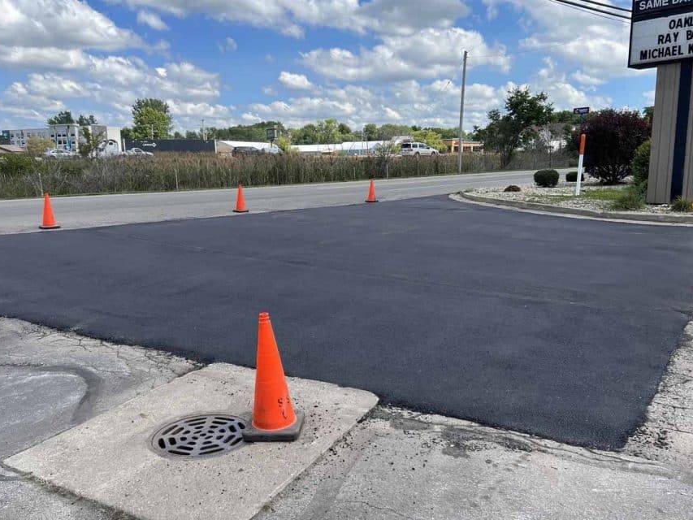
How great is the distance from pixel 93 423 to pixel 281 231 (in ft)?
26.8

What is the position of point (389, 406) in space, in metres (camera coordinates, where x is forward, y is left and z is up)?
(3.92, -0.29, -0.99)

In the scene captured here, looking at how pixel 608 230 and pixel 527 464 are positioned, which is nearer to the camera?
pixel 527 464

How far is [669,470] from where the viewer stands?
3163 mm

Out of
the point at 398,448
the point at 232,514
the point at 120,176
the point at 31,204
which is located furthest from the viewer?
the point at 120,176

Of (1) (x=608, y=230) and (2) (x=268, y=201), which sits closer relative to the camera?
(1) (x=608, y=230)

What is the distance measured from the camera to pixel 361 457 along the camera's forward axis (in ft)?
10.8

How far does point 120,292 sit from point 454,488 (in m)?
5.14

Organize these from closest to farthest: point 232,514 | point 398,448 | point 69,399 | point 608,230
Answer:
point 232,514, point 398,448, point 69,399, point 608,230

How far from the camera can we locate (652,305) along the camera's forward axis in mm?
6154

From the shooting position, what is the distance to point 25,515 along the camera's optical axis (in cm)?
274

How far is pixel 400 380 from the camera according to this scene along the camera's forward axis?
429 cm

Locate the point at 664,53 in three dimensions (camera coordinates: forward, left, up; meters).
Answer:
(13.63, -7.36, 4.80)

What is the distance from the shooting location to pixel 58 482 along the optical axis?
3.01 meters

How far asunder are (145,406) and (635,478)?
9.93ft

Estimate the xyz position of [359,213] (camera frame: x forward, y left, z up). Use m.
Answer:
(14.96, -0.33, 1.21)

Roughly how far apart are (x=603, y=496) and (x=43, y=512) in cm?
275

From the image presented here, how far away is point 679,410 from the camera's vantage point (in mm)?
3844

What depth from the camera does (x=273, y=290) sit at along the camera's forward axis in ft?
22.5

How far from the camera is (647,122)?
20.3 metres

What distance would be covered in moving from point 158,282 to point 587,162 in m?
18.1

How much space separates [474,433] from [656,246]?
299 inches

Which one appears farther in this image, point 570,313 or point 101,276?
point 101,276
